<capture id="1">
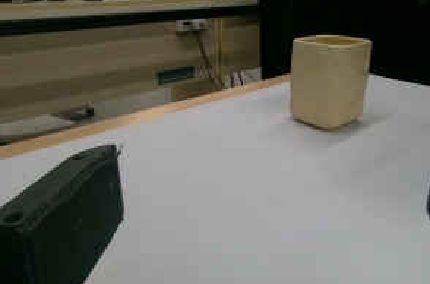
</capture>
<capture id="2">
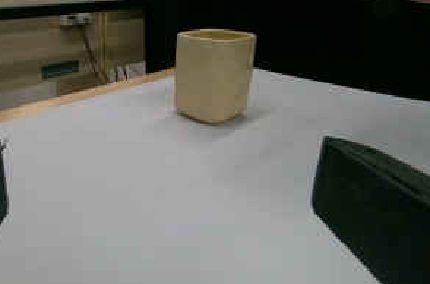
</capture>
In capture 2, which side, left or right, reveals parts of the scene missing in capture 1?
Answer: Right.
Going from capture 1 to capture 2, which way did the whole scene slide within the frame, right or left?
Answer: Left.
